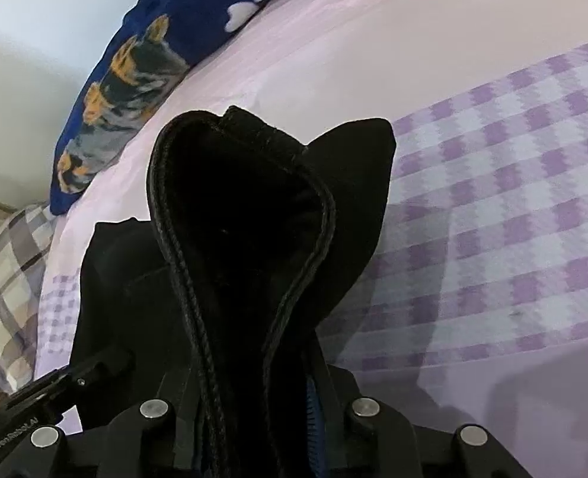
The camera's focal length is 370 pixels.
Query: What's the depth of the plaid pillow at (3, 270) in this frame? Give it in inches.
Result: 26.9 in.
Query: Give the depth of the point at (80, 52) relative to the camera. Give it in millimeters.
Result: 516 mm.
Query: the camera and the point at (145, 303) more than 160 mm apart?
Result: Yes.
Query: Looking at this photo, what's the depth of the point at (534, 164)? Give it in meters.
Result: 0.145 m.
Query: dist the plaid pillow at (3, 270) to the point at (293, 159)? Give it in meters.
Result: 0.917 m.
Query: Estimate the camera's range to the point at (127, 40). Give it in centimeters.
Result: 39.5 cm.
